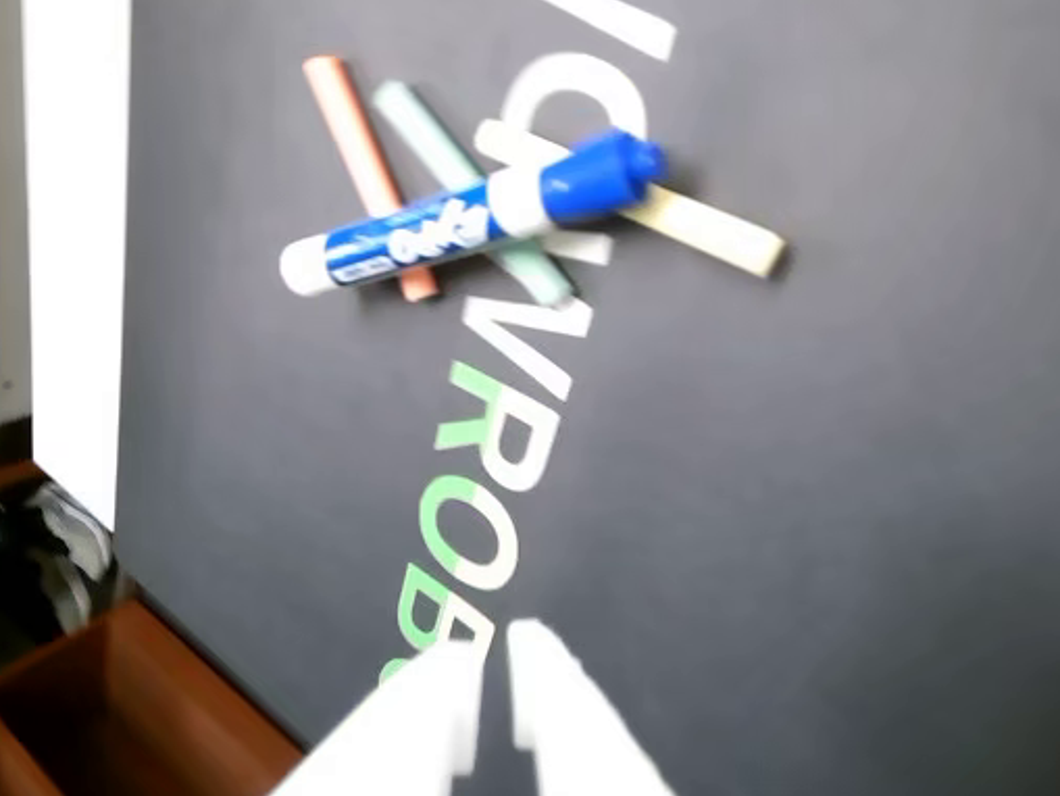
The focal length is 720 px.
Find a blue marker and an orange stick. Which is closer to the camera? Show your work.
Blue marker: at (521, 203), depth ≈ 17.6 cm
Orange stick: at (332, 88), depth ≈ 22.4 cm
Compare the depths: 17.6 < 22.4
Answer: blue marker
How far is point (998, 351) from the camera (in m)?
0.151
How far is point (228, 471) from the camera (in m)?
0.314
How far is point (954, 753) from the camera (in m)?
0.171
